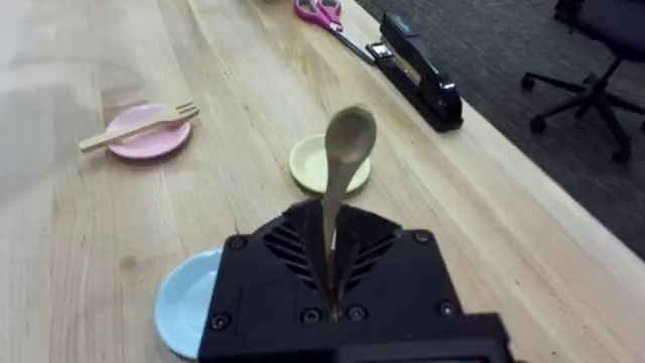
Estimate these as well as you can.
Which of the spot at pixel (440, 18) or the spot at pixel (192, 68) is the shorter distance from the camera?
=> spot at pixel (192, 68)
